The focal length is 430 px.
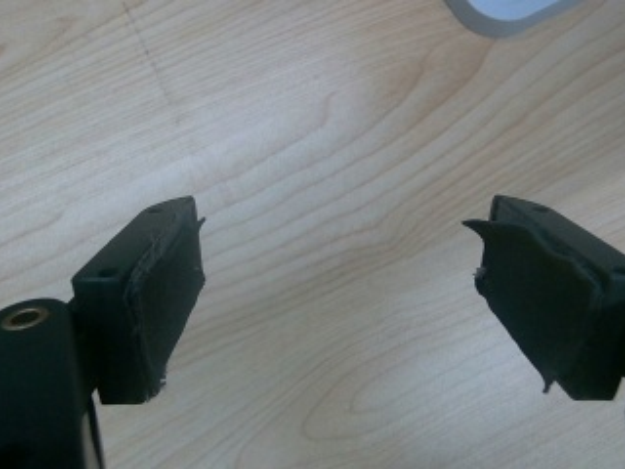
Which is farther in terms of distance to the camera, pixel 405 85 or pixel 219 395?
pixel 405 85

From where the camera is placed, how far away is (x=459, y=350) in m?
0.18

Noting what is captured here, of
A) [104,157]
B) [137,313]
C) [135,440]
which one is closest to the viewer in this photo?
[137,313]

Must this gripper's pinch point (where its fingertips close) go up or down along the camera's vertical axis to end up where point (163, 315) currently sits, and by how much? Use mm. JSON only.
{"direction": "down", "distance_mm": 21}

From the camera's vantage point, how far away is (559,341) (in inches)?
3.17

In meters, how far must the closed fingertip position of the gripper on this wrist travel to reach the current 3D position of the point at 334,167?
0.09

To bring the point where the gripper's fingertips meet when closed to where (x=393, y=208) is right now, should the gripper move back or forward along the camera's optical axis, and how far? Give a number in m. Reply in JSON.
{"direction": "forward", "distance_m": 0.082}

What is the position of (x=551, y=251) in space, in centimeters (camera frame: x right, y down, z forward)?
(4.7, 0.3, 8.2)

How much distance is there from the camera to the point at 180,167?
0.19 m

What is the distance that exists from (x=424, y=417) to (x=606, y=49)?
0.20 metres

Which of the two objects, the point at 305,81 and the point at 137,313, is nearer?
the point at 137,313

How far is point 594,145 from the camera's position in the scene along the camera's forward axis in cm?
19.7

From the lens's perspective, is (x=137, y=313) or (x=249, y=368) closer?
(x=137, y=313)

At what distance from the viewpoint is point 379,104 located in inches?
7.92

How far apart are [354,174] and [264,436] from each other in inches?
4.61

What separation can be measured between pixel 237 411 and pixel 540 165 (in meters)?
0.17

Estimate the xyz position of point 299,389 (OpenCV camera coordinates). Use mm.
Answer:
(-5, 63, 173)

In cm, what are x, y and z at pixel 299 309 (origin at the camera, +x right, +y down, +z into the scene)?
(-0.5, 3.2, 18.0)

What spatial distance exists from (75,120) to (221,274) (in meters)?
0.10

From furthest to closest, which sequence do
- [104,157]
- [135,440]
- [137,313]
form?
[104,157] → [135,440] → [137,313]

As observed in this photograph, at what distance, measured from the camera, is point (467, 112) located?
200 mm

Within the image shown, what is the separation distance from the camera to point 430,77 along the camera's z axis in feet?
0.67

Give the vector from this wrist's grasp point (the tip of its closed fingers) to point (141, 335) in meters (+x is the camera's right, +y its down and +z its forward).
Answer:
(-0.036, 0.023, -0.032)

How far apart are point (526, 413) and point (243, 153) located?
0.538 feet

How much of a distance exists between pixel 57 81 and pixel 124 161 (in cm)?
5.5

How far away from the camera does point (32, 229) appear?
0.19 meters

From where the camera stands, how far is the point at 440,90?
0.20 m
